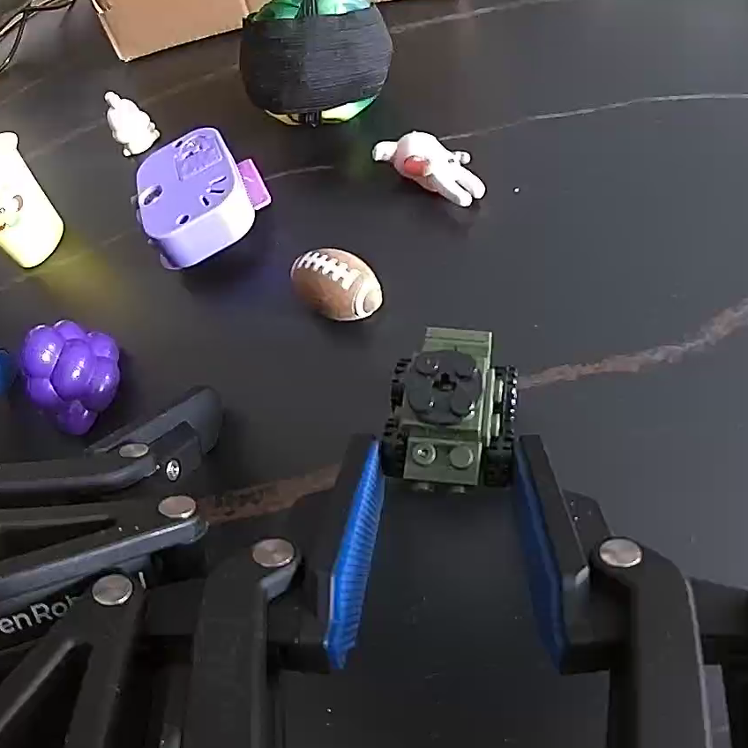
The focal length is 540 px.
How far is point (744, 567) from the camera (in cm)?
11.3
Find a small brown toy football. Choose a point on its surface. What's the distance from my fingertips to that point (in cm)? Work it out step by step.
Where the fingertips would meet: at (450, 454), depth ≈ 12.9 cm
Small brown toy football: at (330, 281), depth ≈ 15.3 cm
Forward = object depth - fingertip depth = 15.3 - 12.9 = 2.4 cm
Right of the fingertips ≈ -3.4 cm
Down from the fingertips ≈ -4.3 cm
Total distance = √(forward² + right² + down²) = √(2.4² + (-3.4)² + (-4.3)²) = 6.0 cm
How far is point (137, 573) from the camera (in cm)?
7.9
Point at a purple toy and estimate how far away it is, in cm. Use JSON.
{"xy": [71, 369], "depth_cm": 14.2}
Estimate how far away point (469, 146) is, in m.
0.20
